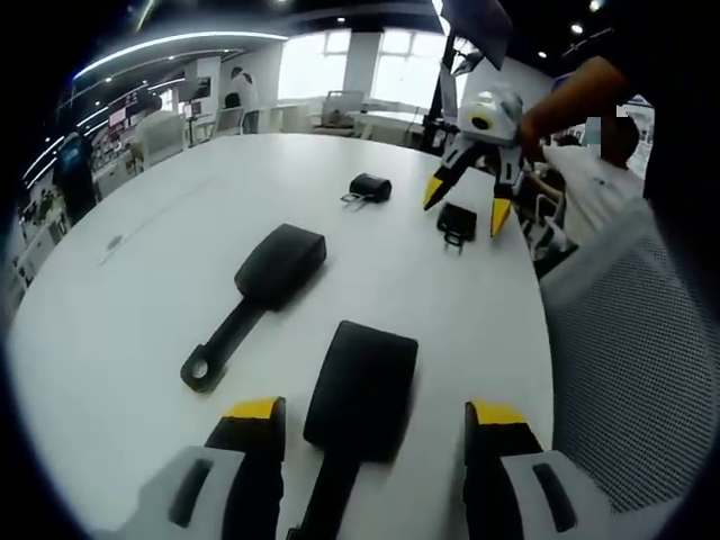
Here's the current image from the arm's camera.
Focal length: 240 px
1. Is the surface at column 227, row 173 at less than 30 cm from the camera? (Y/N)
N
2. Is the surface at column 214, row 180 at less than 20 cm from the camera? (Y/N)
N
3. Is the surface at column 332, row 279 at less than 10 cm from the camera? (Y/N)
N
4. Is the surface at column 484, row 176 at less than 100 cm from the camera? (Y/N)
Y
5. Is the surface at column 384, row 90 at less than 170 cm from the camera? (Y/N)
N
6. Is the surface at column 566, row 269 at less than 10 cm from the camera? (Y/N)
N
